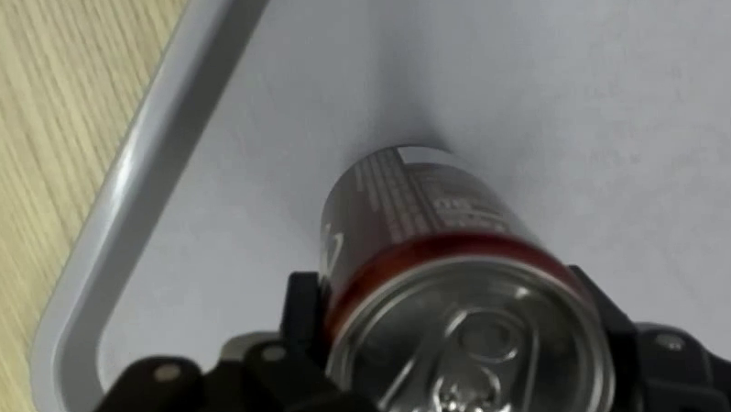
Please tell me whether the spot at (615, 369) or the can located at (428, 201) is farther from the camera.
The can located at (428, 201).

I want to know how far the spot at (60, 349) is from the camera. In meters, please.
About 0.23 meters.

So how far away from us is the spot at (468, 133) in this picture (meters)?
About 0.23 meters.

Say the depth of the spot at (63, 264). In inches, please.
About 10 inches.

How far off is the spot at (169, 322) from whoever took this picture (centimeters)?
About 25 centimeters.

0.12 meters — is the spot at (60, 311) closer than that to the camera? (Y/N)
N.

